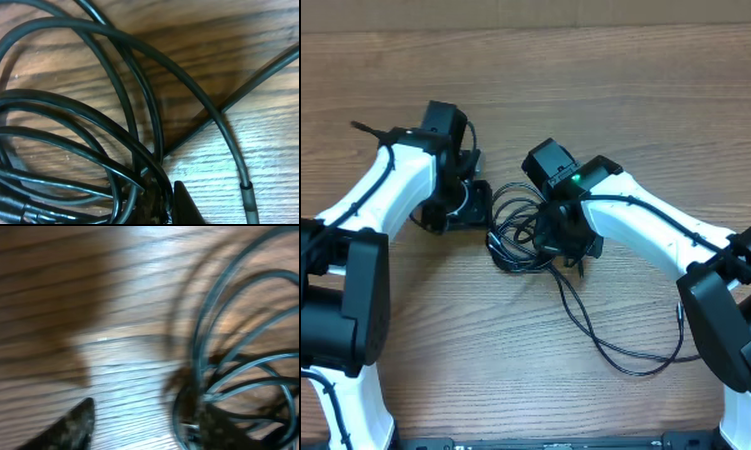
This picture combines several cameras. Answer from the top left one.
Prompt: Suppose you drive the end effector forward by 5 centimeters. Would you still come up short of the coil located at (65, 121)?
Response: No.

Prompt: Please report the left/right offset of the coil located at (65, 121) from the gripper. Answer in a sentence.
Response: Centering the tool tip on the coil located at (65, 121) calls for a sideways translation of 55 millimeters left.

